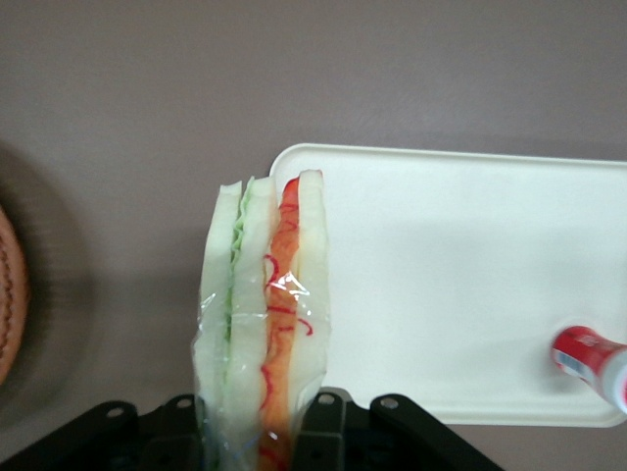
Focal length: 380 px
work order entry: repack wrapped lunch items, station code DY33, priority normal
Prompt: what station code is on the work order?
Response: station code DY33

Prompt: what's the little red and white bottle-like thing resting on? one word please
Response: tray

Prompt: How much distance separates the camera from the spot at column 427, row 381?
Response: 39 cm

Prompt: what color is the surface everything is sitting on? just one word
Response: gray

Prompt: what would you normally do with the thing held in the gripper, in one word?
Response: eat

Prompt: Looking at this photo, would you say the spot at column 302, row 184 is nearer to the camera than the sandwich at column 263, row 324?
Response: no

